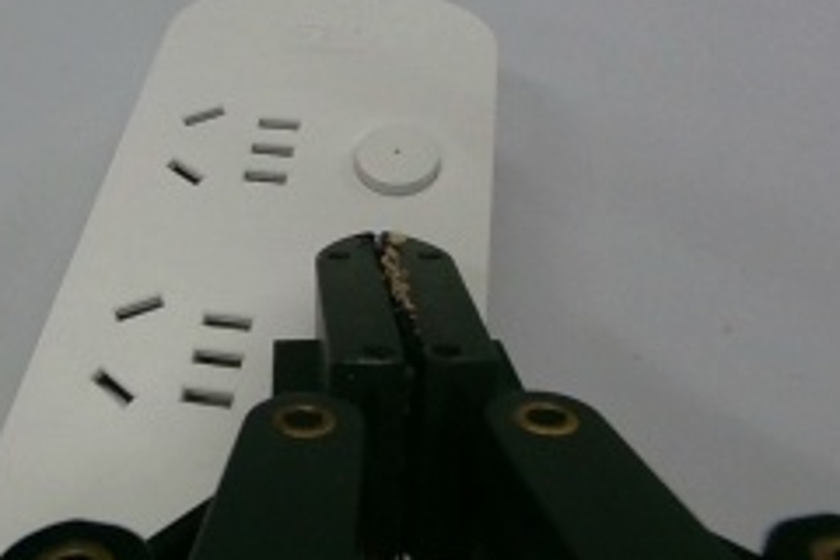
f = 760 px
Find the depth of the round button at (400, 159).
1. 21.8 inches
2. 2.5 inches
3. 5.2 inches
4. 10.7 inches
3
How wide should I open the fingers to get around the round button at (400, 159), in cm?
1.4 centimeters.
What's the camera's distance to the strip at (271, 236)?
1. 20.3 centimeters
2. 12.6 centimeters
2
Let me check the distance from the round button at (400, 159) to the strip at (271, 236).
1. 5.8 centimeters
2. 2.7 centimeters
2
